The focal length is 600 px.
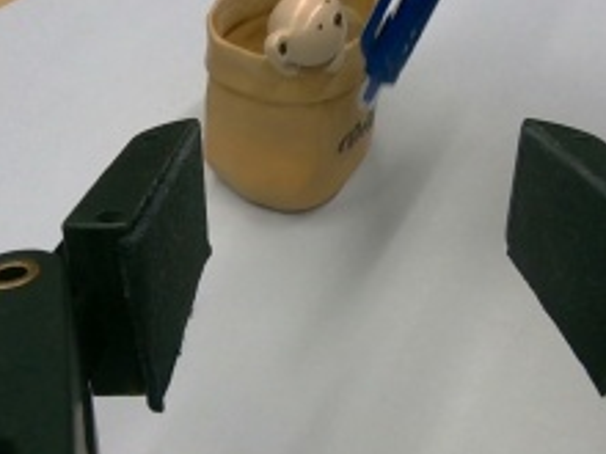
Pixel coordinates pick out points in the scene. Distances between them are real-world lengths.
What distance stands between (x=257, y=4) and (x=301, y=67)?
0.069 metres

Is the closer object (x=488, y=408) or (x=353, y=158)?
(x=488, y=408)

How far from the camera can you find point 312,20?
0.195 m

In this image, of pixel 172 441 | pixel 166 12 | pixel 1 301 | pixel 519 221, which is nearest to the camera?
pixel 1 301

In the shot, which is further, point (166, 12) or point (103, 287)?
point (166, 12)

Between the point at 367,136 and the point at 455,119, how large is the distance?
0.224 ft

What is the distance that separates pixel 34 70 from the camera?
0.342 meters

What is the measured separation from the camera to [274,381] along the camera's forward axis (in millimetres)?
221

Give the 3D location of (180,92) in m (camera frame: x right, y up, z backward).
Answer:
(-0.068, 0.075, -0.328)

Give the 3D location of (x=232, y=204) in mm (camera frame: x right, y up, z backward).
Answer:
(-32, 10, -275)

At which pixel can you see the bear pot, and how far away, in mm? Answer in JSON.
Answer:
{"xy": [287, 97], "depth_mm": 225}

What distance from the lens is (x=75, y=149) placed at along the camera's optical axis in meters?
0.298

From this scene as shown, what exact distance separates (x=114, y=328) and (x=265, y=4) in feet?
0.715

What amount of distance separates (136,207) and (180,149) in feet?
0.064

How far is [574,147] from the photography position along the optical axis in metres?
0.094

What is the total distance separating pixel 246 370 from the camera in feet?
0.733

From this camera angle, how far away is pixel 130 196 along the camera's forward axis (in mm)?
82

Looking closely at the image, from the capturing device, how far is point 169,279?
0.292ft
